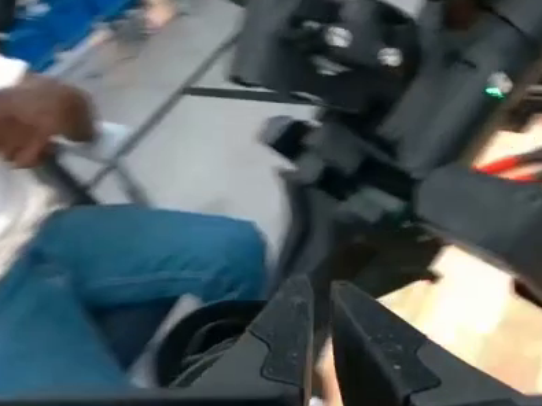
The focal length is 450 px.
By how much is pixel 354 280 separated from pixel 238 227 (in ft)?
2.190

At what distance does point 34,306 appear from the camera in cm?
85.1

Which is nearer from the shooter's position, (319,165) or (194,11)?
(319,165)

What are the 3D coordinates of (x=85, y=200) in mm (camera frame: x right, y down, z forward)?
(-486, -5, 1176)

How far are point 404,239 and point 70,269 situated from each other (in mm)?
882

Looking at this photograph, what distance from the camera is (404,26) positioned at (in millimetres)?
153

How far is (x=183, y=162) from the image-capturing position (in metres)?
2.161

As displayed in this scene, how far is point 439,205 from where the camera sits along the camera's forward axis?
0.114 meters

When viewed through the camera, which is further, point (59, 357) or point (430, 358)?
point (59, 357)

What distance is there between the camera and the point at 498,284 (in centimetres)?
41.9

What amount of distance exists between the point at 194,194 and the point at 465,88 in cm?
184.9

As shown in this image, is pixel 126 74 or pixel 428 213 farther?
pixel 126 74

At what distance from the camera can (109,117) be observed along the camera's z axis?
2.797 m

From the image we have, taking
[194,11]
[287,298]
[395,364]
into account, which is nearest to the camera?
[395,364]

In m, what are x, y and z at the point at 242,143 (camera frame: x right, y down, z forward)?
(-0.133, -0.275, 2.080)

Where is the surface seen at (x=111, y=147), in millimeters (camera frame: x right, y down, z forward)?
(-332, -115, 939)

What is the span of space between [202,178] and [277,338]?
197.6 cm

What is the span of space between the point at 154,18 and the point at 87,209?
302.1 cm

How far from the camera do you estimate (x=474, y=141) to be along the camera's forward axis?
0.168 metres

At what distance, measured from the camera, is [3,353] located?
31.23 inches

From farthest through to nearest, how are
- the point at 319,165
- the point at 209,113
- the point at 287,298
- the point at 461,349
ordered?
the point at 209,113 > the point at 461,349 > the point at 319,165 > the point at 287,298

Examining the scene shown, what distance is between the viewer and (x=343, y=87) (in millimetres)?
148

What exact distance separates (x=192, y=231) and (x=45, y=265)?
33.3 cm
